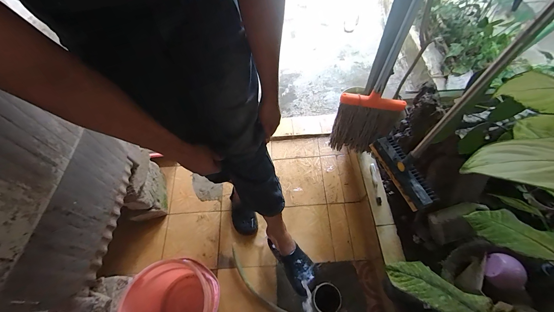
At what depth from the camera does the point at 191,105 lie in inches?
19.75

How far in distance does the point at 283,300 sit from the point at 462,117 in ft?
2.884

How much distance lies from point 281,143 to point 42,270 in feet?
3.184

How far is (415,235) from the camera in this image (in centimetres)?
91.6

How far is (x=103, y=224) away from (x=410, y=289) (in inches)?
31.12

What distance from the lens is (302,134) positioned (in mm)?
1269

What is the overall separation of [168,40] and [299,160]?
0.873 m

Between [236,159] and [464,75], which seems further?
[464,75]

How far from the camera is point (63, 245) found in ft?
1.846

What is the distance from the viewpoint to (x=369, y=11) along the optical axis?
6.116 feet

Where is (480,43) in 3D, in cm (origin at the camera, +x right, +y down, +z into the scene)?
(111.1, -61.6, 130.9)

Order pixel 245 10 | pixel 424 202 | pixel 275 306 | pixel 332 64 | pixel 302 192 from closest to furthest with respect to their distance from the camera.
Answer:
pixel 245 10 → pixel 424 202 → pixel 275 306 → pixel 302 192 → pixel 332 64

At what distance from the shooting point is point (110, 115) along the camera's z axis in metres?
0.376

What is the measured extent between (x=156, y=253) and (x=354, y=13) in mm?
2093

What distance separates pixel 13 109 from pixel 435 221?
46.26 inches

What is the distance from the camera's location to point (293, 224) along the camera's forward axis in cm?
108.1

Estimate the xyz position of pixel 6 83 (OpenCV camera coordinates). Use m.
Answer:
(-0.312, -0.083, 0.277)

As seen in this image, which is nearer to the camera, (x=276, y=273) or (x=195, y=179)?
(x=276, y=273)

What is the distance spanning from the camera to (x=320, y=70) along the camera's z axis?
1.650m

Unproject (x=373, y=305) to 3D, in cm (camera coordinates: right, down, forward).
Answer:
(35.6, 55.1, 88.7)

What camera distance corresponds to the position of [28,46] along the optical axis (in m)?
0.271

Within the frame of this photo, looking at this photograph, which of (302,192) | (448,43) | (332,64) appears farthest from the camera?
(332,64)

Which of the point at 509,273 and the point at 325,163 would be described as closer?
the point at 509,273
